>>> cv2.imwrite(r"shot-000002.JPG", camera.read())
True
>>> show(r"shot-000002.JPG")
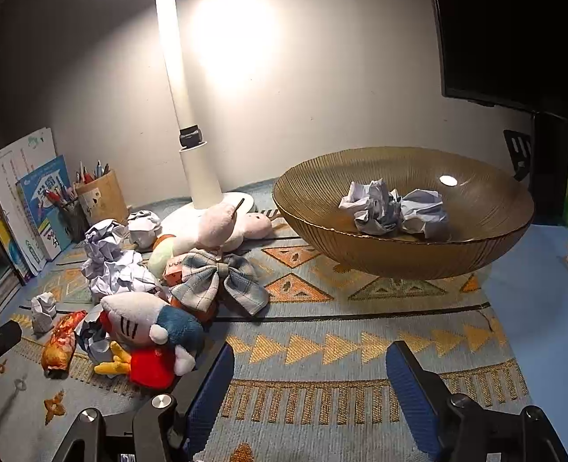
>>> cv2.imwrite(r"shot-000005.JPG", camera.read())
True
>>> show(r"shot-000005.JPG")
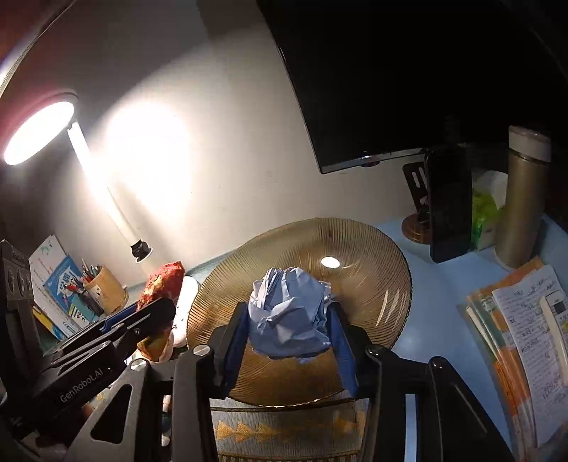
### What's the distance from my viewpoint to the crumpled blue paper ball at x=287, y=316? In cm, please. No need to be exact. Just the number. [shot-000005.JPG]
11

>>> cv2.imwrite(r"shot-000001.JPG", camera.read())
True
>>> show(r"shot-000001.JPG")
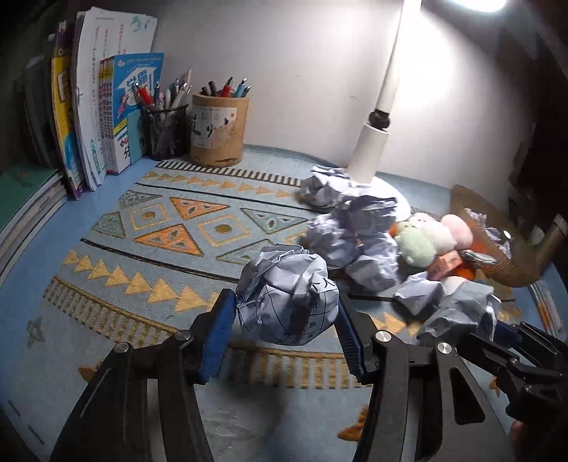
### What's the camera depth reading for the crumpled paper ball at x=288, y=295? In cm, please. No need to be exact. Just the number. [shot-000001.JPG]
10

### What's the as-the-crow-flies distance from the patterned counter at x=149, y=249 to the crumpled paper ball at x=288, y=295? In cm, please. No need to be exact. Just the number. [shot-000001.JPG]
17

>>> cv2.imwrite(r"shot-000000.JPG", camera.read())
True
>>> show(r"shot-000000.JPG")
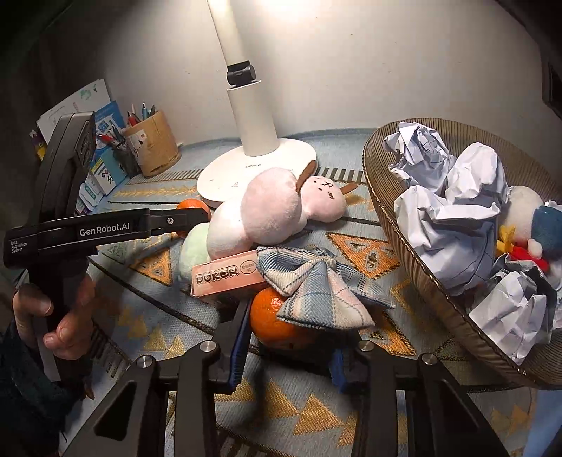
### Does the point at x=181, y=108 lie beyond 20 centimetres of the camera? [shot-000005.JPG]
yes

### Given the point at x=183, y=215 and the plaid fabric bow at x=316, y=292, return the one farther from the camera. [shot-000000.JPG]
point at x=183, y=215

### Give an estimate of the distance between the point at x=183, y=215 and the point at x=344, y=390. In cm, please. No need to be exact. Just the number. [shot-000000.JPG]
16

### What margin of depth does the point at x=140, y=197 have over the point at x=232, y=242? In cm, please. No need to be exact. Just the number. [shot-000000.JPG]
19

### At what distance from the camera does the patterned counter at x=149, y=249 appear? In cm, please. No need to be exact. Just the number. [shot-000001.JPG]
20

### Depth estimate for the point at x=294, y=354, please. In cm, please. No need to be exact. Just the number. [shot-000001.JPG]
15

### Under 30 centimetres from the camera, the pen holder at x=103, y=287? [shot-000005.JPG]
no

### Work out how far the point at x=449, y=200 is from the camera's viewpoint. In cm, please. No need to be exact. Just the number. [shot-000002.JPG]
31

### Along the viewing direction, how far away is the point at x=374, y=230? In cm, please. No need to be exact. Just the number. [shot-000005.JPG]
27

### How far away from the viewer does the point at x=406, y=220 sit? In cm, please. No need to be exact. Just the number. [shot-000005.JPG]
37

